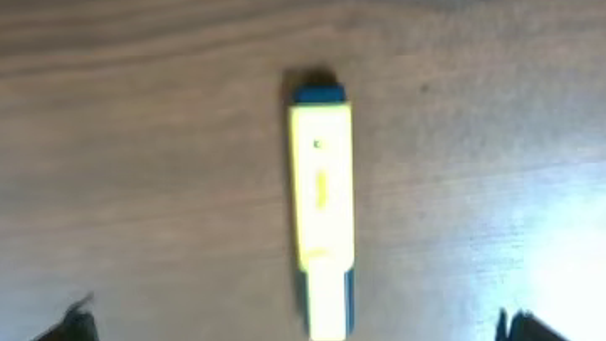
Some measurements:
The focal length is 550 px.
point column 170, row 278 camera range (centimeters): 27
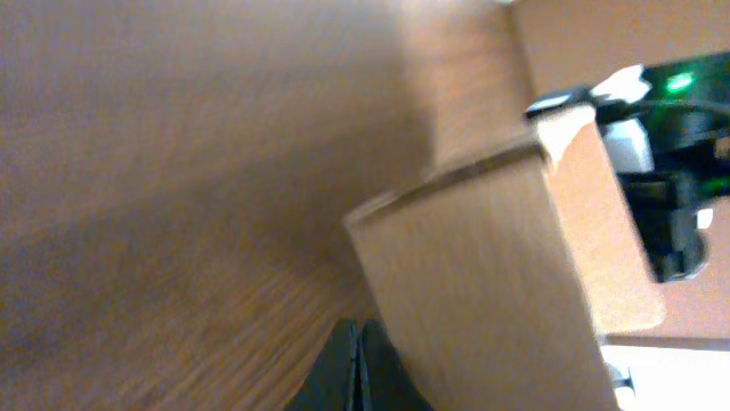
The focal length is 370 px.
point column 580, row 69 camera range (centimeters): 73
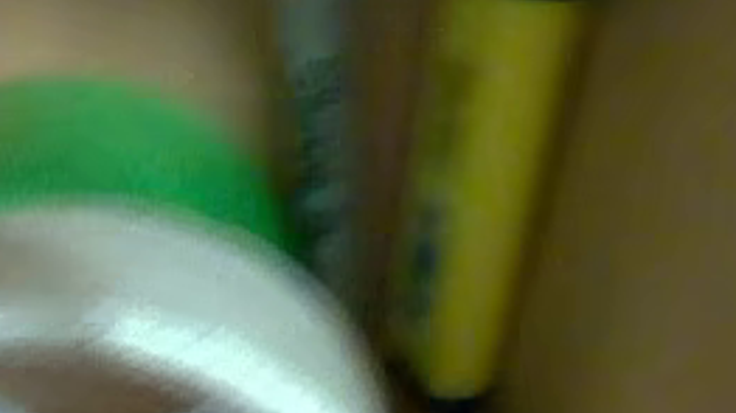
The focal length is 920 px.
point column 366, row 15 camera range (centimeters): 16
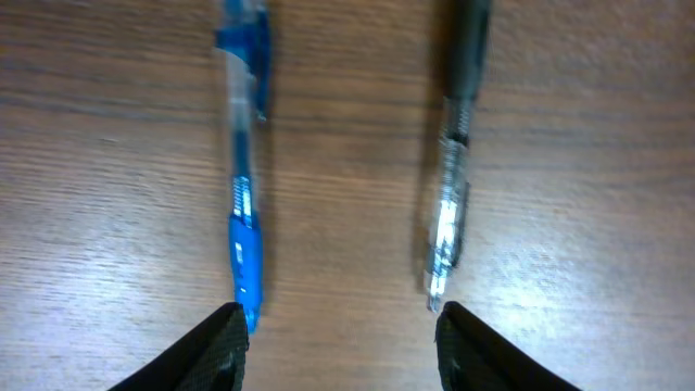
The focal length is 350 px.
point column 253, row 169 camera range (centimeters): 13
